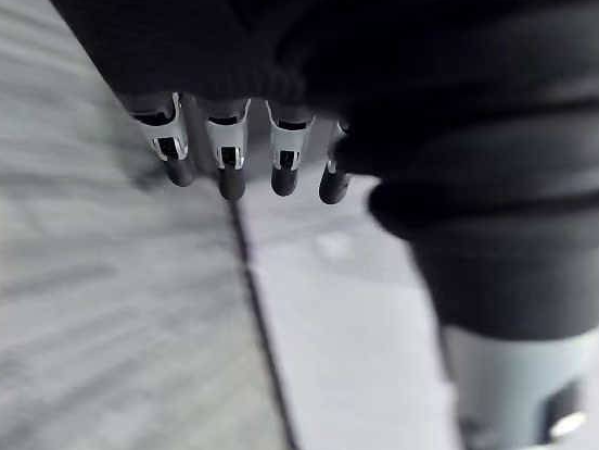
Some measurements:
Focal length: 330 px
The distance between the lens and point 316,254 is one hundred nine centimetres.
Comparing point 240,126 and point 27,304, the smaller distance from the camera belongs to point 240,126.
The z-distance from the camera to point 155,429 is seventy-four centimetres.
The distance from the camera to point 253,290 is one hundred twenty centimetres.
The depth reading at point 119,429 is sixty-seven centimetres.
